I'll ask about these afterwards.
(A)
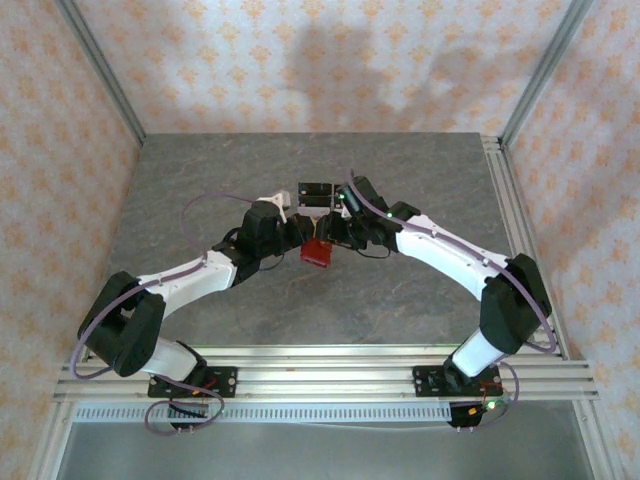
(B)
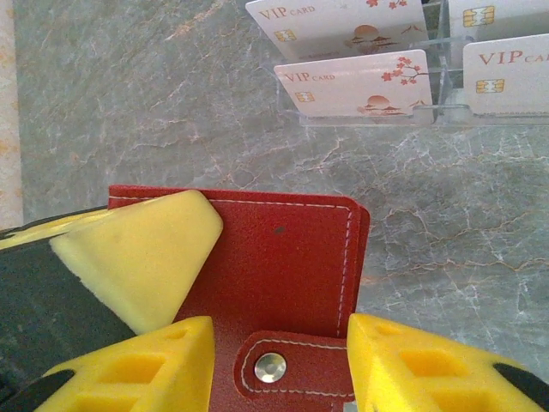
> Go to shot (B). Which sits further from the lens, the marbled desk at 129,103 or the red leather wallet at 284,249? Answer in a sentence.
When the red leather wallet at 284,249 and the marbled desk at 129,103 are compared by camera distance, the farther is the marbled desk.
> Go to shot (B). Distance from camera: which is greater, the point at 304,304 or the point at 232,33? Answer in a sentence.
Between the point at 304,304 and the point at 232,33, the more distant from the lens is the point at 232,33.
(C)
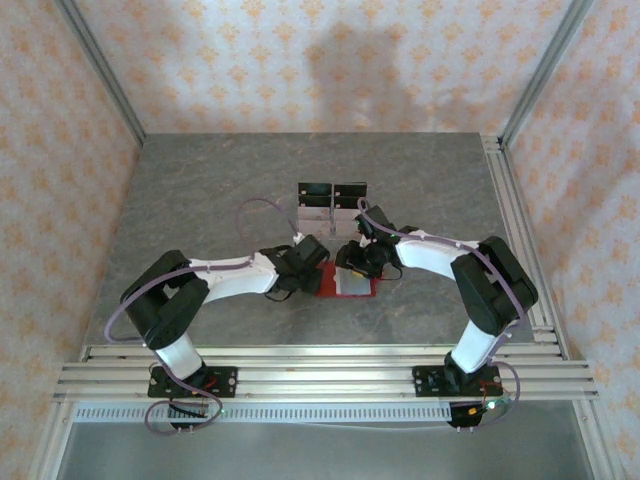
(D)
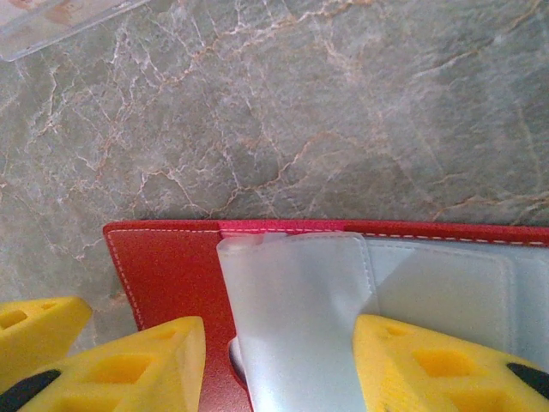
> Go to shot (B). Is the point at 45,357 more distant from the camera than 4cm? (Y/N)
Y.
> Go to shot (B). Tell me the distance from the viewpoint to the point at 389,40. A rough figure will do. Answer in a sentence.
The estimated depth of the point at 389,40 from the camera is 18cm.
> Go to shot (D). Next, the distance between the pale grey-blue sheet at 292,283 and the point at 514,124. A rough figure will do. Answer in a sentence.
The distance of the pale grey-blue sheet at 292,283 from the point at 514,124 is about 7cm.
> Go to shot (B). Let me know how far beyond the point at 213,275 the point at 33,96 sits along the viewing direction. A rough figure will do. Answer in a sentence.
The depth offset of the point at 33,96 relative to the point at 213,275 is 38cm.
